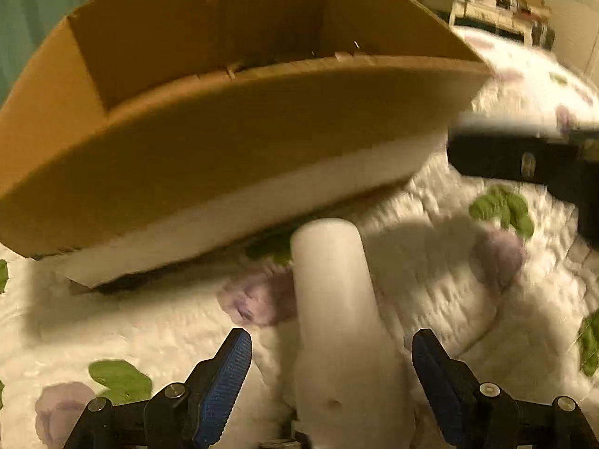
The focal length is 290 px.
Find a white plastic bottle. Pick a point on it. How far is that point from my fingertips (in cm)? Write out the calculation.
Where the fingertips would meet: pixel (330, 334), depth: about 13.1 cm
White plastic bottle: pixel (342, 346), depth: about 8.9 cm
Forward = object depth - fingertip depth = 8.9 - 13.1 = -4.2 cm
Right of the fingertips: about 0.4 cm
Down from the fingertips: about -0.7 cm
Distance = sqrt(forward^2 + right^2 + down^2) = sqrt((-4.2)^2 + 0.4^2 + (-0.7)^2) = 4.3 cm
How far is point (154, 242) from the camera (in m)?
0.102
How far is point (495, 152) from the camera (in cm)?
8.4
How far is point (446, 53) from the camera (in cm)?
11.9
